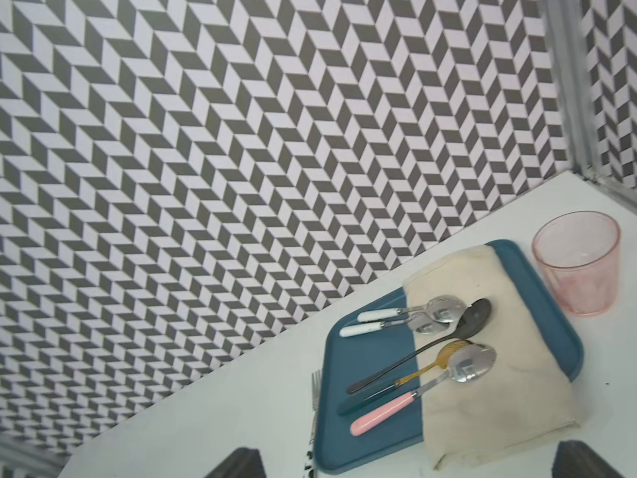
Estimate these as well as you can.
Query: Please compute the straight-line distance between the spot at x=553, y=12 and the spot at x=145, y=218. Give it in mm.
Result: 637 mm
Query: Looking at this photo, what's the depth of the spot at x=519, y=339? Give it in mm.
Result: 293 mm
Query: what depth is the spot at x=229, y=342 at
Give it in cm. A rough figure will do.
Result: 67 cm
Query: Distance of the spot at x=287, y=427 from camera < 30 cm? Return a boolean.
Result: false
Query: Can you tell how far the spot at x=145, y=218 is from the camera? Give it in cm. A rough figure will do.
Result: 56 cm
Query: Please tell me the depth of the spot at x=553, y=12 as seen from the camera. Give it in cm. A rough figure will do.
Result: 40 cm
